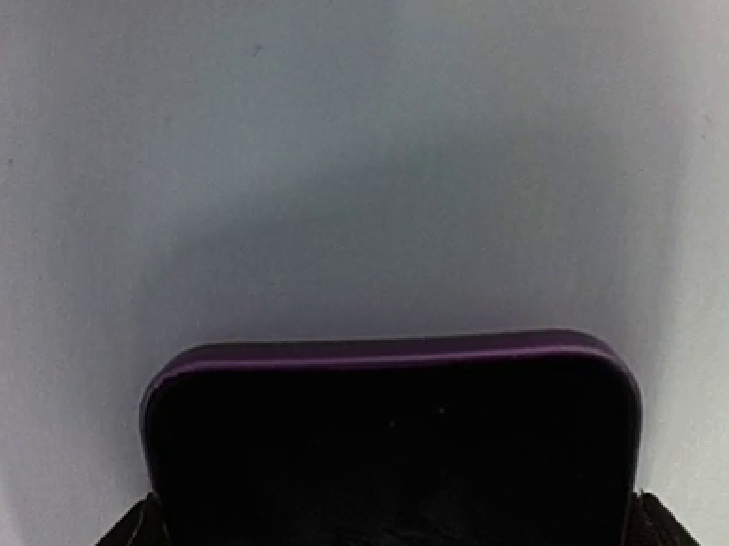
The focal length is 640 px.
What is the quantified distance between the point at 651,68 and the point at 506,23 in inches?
0.95

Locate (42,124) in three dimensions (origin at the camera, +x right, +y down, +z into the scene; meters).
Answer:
(-0.048, -0.021, 0.085)

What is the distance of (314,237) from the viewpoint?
91 mm

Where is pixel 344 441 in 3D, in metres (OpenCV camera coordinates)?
(-0.003, 0.023, 0.084)

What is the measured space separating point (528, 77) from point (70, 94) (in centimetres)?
6.7

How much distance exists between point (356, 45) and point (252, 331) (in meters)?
0.044

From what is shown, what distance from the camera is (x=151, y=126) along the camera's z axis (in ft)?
0.283

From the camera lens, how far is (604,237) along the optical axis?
9.3 cm

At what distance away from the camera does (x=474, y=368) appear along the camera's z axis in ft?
0.267

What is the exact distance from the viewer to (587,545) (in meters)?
0.087

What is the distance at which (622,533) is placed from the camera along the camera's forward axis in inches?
3.47

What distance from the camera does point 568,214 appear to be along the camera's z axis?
0.092 meters

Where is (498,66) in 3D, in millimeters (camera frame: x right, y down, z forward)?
(19, -29, 87)

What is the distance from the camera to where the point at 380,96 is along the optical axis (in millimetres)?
87

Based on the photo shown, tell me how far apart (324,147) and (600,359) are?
0.048 metres

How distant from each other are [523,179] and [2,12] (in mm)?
83

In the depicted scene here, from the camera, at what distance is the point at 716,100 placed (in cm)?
8.9

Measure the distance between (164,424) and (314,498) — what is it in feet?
0.076
